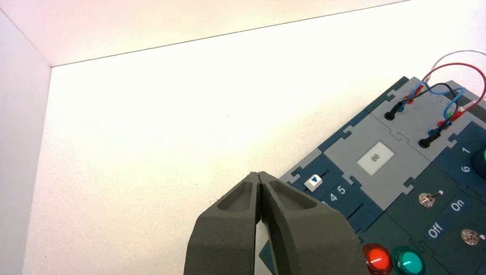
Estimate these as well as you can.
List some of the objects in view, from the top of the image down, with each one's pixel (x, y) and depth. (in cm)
- black probe plug: [390, 116], 35.2 cm
- black probe plug: [424, 143], 33.0 cm
- green push button: [478, 160], 30.6 cm
- red push button: [378, 258], 26.3 cm

